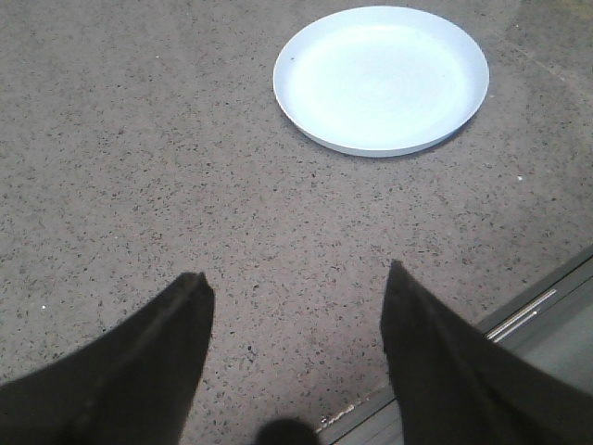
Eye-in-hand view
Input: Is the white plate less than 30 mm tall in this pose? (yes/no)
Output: Yes.
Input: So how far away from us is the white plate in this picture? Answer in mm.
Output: 411
